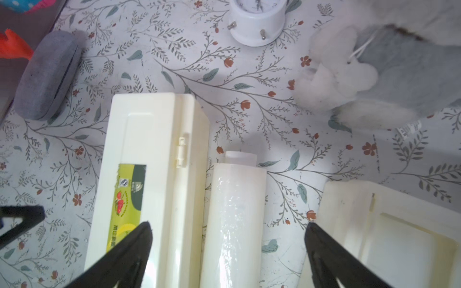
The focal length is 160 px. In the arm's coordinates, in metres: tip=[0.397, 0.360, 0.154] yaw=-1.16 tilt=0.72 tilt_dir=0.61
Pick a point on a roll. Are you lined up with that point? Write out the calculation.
Roll: pixel (234, 211)
Spot straight below the gripper: (242, 211)
Gap right in the picture ≈ -0.008 m
Gap up in the picture ≈ 0.000 m
Picture right, in the arm's axes = (cos(yaw), sin(yaw)) = (cos(-1.16), sin(-1.16)) = (0.399, -0.917)
Picture up, in the arm's axes = (-sin(yaw), cos(yaw)) = (0.917, 0.399)
Move = gap right · picture right + gap up · picture up = -0.008 · (0.399, -0.917) + 0.000 · (0.917, 0.399) = (-0.003, 0.007) m
New position = tip + move = (0.397, 0.360) + (-0.003, 0.007) = (0.394, 0.367) m
Length of the move = √((-0.003)² + 0.007²) = 0.008 m
Lined up (within 0.02 m)? 0.008 < 0.02, so yes
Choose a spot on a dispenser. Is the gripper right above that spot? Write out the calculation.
Dispenser: pixel (154, 149)
Spot straight below the gripper: (242, 211)
Gap right in the picture ≈ -0.081 m
Gap up in the picture ≈ 0.056 m
Picture right, in the arm's axes = (cos(yaw), sin(yaw)) = (cos(-1.16), sin(-1.16)) = (0.399, -0.917)
Picture up, in the arm's axes = (-sin(yaw), cos(yaw)) = (0.917, 0.399)
Move = gap right · picture right + gap up · picture up = -0.081 · (0.399, -0.917) + 0.056 · (0.917, 0.399) = (0.019, 0.097) m
New position = tip + move = (0.397, 0.360) + (0.019, 0.097) = (0.416, 0.457) m
Length of the move = √(0.019² + 0.097²) = 0.099 m
Lined up (within 0.02 m)? 0.099 ≥ 0.02, so no
